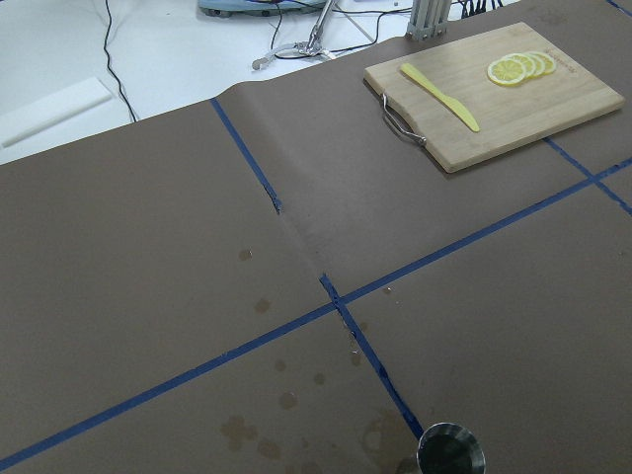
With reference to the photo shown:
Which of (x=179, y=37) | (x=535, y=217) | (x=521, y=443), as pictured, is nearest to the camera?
(x=521, y=443)

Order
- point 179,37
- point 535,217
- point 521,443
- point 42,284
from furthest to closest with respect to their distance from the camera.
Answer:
1. point 179,37
2. point 535,217
3. point 42,284
4. point 521,443

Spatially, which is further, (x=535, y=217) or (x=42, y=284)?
(x=535, y=217)

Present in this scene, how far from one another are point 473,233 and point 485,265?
4.6 centimetres

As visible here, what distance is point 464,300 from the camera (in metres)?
0.519

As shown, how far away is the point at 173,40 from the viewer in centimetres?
97.8

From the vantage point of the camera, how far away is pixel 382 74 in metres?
0.721

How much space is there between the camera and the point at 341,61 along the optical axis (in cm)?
76.8

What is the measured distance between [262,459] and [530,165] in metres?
0.512

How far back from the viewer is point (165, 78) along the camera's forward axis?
2.974 feet

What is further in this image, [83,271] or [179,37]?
[179,37]

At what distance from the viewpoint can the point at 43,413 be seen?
0.445 m

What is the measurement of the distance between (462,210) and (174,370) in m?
0.395

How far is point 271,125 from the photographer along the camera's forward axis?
2.227 ft

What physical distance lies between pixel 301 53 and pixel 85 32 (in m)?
0.482

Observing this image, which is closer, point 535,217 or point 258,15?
point 535,217

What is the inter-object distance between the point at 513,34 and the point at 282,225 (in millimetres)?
556

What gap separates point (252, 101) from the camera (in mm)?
707

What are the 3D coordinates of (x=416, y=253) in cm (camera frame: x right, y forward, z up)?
(12.0, 55.5, -1.7)

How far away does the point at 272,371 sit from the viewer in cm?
47.1

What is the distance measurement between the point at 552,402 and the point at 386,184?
1.047 ft

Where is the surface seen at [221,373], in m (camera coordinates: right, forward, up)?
(-0.097, 0.469, -0.137)

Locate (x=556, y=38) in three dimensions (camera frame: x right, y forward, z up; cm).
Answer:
(42.9, 81.9, 36.1)
